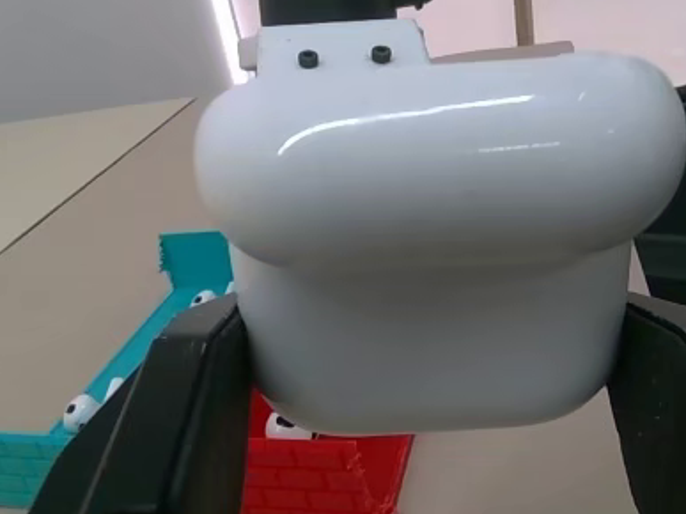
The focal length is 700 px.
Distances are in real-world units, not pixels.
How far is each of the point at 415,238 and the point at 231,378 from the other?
29mm

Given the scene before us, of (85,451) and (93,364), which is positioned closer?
(85,451)

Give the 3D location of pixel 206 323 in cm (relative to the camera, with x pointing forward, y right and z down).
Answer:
(8.6, -1.7, 0.8)

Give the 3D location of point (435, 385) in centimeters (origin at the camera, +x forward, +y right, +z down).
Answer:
(8.9, 1.2, 1.7)

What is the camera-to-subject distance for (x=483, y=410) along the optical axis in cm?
9.1

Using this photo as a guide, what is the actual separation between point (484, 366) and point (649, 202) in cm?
2.9

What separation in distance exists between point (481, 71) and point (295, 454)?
0.15m

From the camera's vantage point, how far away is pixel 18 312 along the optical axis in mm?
369

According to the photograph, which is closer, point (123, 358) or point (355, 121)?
point (355, 121)

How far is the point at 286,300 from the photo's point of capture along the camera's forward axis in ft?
0.28

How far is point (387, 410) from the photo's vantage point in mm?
91

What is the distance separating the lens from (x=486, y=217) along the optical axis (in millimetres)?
70

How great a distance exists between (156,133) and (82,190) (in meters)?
0.12

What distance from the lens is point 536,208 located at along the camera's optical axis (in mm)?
69

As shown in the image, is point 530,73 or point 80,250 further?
point 80,250

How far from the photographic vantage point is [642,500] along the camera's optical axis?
8.1cm

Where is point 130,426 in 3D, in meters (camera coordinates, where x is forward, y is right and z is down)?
(0.066, -0.020, 0.016)

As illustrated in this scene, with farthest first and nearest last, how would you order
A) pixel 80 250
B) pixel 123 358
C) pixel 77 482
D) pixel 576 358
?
pixel 80 250
pixel 123 358
pixel 576 358
pixel 77 482

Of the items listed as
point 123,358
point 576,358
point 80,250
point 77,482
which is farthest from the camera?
point 80,250

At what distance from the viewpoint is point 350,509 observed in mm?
197

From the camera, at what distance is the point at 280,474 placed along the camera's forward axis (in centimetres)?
19.9

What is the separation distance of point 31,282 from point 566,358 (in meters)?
0.38
